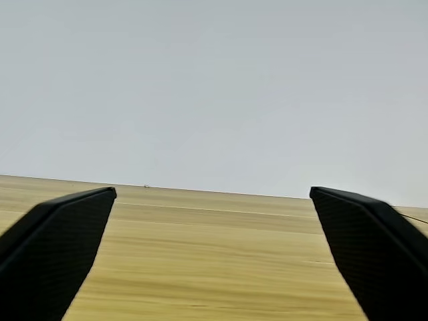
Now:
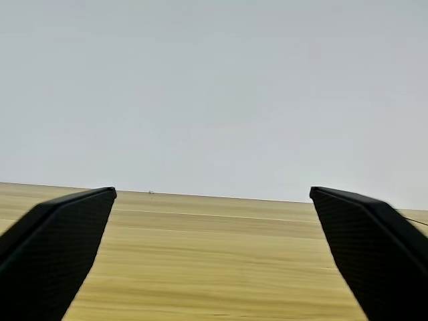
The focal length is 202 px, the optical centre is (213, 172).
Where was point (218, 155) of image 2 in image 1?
[213, 150]
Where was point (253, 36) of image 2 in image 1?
[249, 29]
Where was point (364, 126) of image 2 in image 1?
[361, 121]
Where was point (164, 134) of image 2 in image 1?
[160, 128]
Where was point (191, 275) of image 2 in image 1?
[176, 266]
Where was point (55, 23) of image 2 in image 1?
[51, 16]
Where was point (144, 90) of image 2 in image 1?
[140, 84]
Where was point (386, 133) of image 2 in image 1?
[384, 129]
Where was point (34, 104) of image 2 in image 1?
[31, 97]
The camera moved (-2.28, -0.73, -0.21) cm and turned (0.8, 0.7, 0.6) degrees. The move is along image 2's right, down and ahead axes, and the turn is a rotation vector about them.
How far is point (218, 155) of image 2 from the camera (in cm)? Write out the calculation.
Same point in image 1: (213, 150)
Lens distortion: small
Corrected for the turn = (213, 150) rotated by (-0.8, -0.7, -0.6) degrees = (210, 153)
Disparity in x = 210 - 218 = -8 px, too small to triangulate
Depth by eye ~ 64.1 cm
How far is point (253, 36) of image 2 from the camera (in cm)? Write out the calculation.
Same point in image 1: (249, 29)
Lens distortion: small
Corrected for the turn = (249, 29) rotated by (-0.8, -0.7, -0.6) degrees = (245, 33)
Disparity in x = 245 - 253 = -8 px, too small to triangulate
Depth by eye ~ 56.9 cm
